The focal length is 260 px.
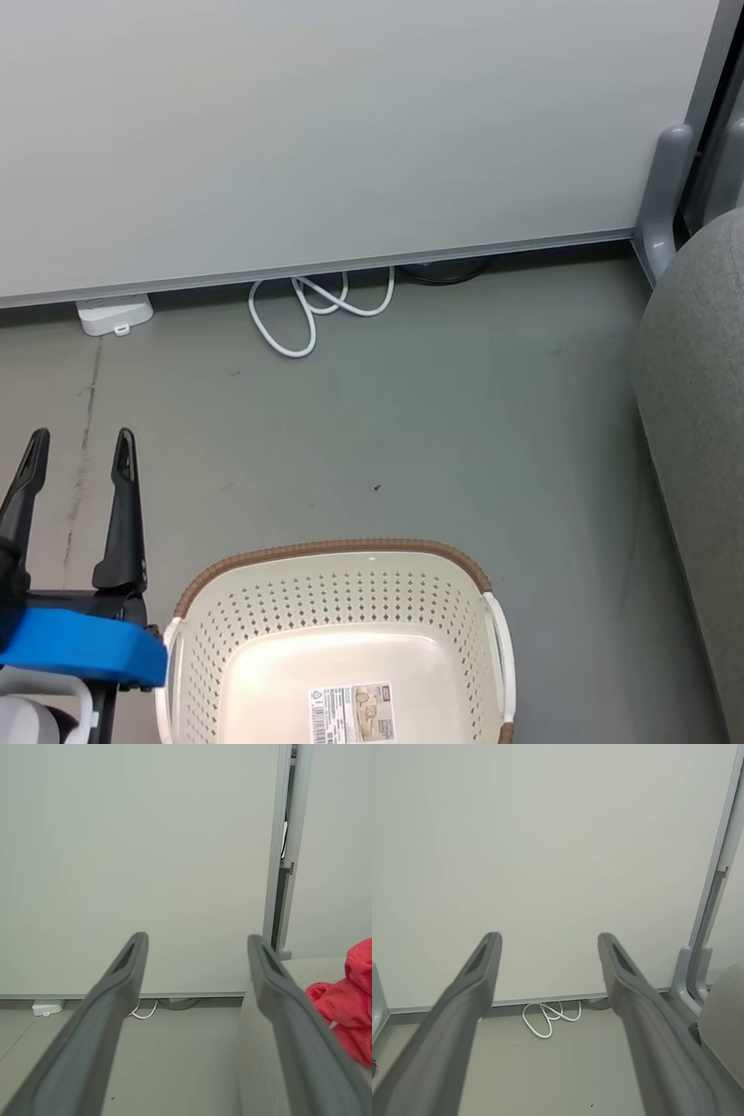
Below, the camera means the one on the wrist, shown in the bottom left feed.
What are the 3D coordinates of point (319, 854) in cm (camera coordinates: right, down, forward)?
(36.5, -20.8, 67.1)

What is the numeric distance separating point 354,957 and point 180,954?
0.565 m

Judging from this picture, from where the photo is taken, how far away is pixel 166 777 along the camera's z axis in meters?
0.621

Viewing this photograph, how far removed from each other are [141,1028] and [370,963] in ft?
2.377

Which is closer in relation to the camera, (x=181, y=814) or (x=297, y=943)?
(x=181, y=814)

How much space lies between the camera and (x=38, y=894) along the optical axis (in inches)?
29.58

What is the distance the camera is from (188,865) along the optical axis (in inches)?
27.65

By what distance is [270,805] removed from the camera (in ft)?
2.080

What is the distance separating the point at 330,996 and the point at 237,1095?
1.484 ft

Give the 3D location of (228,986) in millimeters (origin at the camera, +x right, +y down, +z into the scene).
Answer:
(143, 190, 853)

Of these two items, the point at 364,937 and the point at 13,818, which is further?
the point at 364,937

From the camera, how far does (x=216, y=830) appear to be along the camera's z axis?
0.663m

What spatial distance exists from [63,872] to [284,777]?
635 mm

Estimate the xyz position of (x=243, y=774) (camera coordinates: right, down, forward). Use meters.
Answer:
(0.142, -0.385, 0.609)

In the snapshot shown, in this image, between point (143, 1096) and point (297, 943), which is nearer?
point (143, 1096)

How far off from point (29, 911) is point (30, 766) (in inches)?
15.33

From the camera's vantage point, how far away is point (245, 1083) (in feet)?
1.408

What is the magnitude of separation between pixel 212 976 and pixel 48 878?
0.573m

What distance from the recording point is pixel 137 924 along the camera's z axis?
2.548ft

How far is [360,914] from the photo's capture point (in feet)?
2.402

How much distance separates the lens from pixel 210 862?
0.697 m
